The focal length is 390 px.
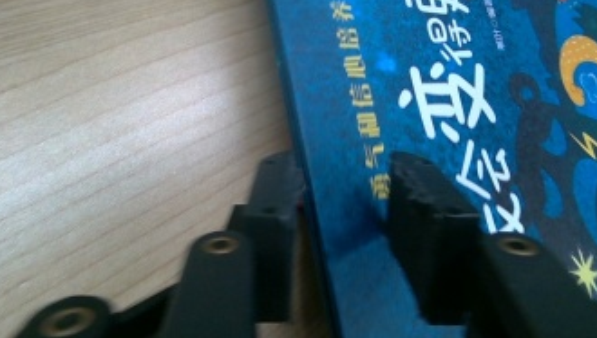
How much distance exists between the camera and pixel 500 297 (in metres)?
0.062

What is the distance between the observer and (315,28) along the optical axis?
12.7 centimetres

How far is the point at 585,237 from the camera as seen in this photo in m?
0.161

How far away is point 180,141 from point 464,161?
0.099 meters

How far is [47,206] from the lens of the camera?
0.105 m

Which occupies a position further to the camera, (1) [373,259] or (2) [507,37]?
(2) [507,37]

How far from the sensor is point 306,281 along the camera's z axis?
0.392 feet

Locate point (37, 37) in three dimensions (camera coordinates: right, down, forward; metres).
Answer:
(-0.075, -0.038, 0.115)

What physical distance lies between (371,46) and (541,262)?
94 mm

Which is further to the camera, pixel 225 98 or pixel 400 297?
pixel 225 98

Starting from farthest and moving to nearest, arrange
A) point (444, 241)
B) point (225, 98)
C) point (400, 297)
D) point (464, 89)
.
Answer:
point (464, 89) > point (225, 98) > point (400, 297) > point (444, 241)

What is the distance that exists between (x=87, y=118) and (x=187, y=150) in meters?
0.029

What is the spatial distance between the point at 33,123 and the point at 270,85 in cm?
7.2

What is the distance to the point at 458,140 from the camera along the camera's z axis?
0.145 metres

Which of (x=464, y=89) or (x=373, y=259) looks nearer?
(x=373, y=259)

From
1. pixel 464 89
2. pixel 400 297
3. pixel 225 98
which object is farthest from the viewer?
pixel 464 89

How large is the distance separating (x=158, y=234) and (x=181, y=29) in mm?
68

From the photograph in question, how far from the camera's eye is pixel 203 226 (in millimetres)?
120

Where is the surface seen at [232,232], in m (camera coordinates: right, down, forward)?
(-0.013, 0.012, 0.076)

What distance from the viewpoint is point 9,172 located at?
0.104 m

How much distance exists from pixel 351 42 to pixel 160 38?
6.3cm

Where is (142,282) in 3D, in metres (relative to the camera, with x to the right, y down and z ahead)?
(-0.044, 0.032, 0.109)

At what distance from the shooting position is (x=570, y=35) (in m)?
0.190
